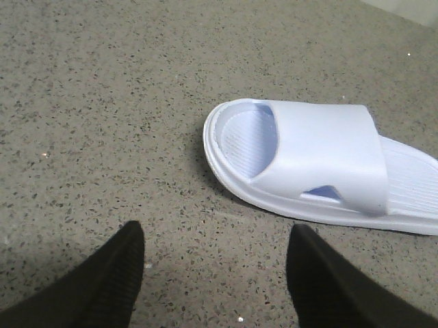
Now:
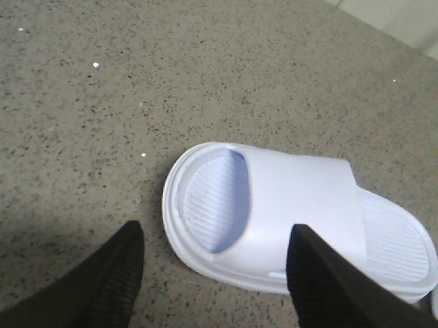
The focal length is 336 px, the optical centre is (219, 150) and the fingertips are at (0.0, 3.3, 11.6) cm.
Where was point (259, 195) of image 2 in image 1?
[285, 130]
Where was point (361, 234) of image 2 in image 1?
[381, 162]
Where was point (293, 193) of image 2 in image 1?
[316, 130]
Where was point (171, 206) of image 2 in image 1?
[211, 140]
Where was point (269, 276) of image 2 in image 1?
[301, 197]
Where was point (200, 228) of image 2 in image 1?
[237, 162]
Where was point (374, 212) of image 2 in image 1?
[397, 157]
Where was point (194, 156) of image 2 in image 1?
[226, 106]
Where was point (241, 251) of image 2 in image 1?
[274, 173]
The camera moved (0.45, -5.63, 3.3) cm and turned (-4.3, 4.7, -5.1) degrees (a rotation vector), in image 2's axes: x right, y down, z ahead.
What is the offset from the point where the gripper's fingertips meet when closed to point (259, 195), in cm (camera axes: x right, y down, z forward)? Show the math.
Same point in image 1: (285, 130)
Lens distortion: small
With the camera's turn undone = (285, 130) rotated by (4.3, -4.7, 5.1) degrees = (260, 110)
Parallax in y = 110 − 195 = -85 px
Pixels from centre = 110 − 150 = -40 px
Depth = (focal length × move down − pixels from centre × move ahead) / parallax = (336 × (-5.63) − (-40) × 3.3) / (-85) = (-1891.68 − (-132)) / (-85) = -1759.68 / (-85) = 20.7 cm
Right of the camera = (x − centre x) × depth / focal length = (259 − 219) × 20.7 / 336 = 2.5 cm
Down from the camera = (y − centre y) × depth / focal length = (195 − 150) × 20.7 / 336 = 2.8 cm
From the fingertips = (right, down, depth) − fingertips = (2.5, 2.8, 20.7) − (0.0, 3.3, 11.6) = (2.5, -0.5, 9.1) cm
Between the fingers? no
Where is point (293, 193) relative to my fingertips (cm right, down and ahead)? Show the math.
Same point in image 1: (316, 130)
Lens distortion: small
With the camera's turn undone = (316, 130) rotated by (4.3, -4.7, 5.1) degrees = (290, 113)
Parallax in y = 113 − 193 = -80 px
Pixels from centre = 113 − 150 = -37 px
Depth = (focal length × move down − pixels from centre × move ahead) / parallax = (336 × (-5.63) − (-37) × 3.3) / (-80) = (-1891.68 − (-122.1)) / (-80) = -1769.58 / (-80) = 22.1 cm
Right of the camera = (x − centre x) × depth / focal length = (293 − 219) × 22.1 / 336 = 4.9 cm
Down from the camera = (y − centre y) × depth / focal length = (193 − 150) × 22.1 / 336 = 2.8 cm
From the fingertips = (right, down, depth) − fingertips = (4.9, 2.8, 22.1) − (0.0, 3.3, 11.6) = (4.9, -0.5, 10.5) cm
Between the fingers? no
